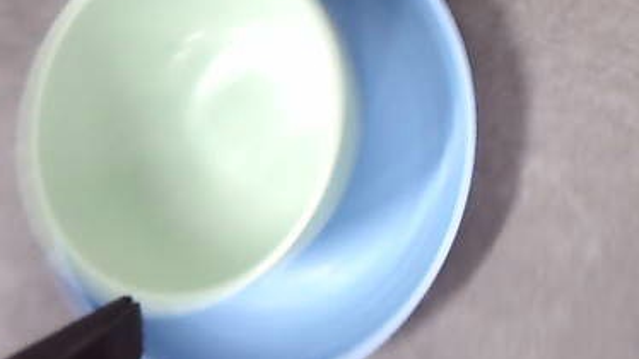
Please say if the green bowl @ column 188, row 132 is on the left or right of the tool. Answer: Left
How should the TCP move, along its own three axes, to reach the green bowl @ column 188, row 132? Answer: Left 10.2 cm; down 4.7 cm; forward 20.6 cm
